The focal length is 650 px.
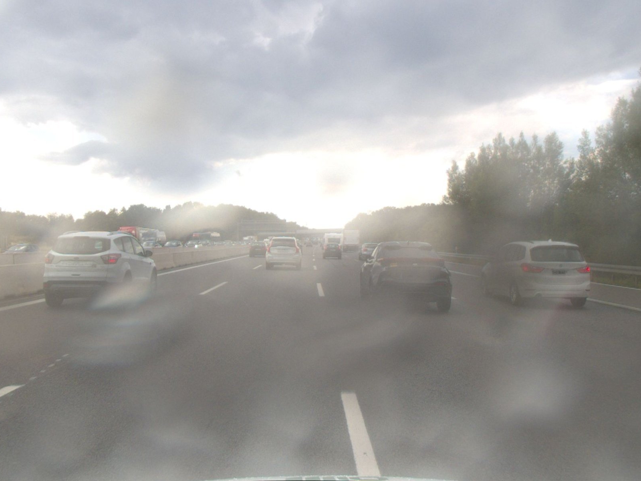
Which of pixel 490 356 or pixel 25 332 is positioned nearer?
pixel 490 356

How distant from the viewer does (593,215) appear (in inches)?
1415

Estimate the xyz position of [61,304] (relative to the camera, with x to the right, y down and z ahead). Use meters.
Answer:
(-5.03, 1.18, 12.41)

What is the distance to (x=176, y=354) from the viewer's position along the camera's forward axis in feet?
29.1

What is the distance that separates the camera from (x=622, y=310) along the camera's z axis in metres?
15.3

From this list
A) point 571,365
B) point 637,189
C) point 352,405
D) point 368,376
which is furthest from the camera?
point 637,189

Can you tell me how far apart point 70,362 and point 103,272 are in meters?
4.98

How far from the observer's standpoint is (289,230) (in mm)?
33869

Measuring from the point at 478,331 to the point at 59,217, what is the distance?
8.15 m

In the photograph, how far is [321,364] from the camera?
8.34 metres

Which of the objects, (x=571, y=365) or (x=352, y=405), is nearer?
(x=352, y=405)

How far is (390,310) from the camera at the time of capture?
13144 millimetres

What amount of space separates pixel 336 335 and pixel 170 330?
2.93 metres

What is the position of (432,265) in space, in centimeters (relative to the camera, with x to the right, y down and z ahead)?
(226, 49, 1317)

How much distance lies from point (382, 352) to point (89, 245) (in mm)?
6749

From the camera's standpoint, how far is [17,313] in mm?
12395

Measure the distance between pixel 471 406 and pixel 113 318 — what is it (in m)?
8.69

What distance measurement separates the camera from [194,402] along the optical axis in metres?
6.19

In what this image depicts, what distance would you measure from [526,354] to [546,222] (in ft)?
147

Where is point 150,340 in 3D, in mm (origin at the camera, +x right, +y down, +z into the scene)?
(-2654, 1478, 10032)

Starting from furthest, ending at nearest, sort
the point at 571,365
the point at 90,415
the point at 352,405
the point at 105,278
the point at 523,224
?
the point at 523,224 → the point at 105,278 → the point at 571,365 → the point at 352,405 → the point at 90,415

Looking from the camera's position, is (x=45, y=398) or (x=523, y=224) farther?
(x=523, y=224)

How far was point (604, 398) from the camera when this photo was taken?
662 centimetres
